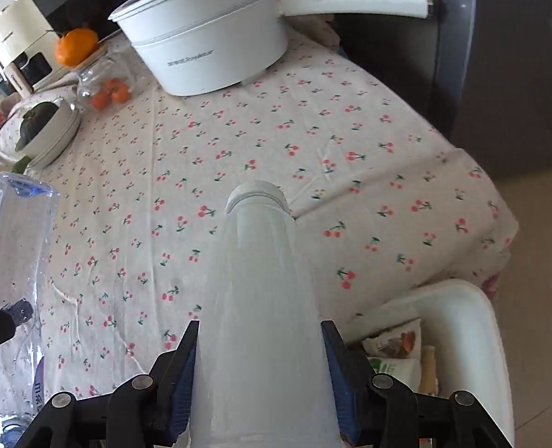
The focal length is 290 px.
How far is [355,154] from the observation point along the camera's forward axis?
261 mm

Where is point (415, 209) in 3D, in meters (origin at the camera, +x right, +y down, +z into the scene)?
(0.116, -0.014, 0.218)

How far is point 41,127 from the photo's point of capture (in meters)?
0.384

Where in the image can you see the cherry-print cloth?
(261,147)

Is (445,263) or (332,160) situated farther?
(332,160)

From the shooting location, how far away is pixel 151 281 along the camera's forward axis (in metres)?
0.246

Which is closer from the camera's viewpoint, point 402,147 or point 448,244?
point 448,244

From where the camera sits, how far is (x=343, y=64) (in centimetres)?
34.3

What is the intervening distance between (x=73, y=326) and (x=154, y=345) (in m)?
0.119

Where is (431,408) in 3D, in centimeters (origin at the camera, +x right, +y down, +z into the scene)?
(4.8, 5.3, 6.2)

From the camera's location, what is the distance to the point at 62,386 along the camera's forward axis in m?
0.203

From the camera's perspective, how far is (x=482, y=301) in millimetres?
211

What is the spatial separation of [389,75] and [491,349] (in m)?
0.541

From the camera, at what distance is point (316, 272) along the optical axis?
0.214 meters

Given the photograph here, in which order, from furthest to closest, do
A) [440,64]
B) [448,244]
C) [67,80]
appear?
[67,80] → [440,64] → [448,244]

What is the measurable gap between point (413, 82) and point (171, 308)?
52.2cm

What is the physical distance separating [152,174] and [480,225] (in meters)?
0.350

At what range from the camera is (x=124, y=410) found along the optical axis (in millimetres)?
57

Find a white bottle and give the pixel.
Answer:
[261,323]
